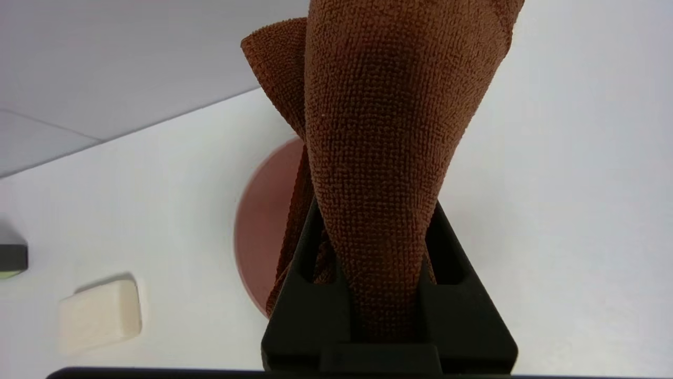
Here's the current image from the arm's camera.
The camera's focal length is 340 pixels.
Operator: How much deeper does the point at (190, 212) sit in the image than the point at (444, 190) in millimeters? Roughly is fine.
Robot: 76 mm.
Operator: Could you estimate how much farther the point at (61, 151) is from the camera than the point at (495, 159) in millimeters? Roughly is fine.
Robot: 149 mm.
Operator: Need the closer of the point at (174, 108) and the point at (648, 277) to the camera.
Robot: The point at (648, 277).
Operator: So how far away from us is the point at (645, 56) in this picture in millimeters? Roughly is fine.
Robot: 268 mm.
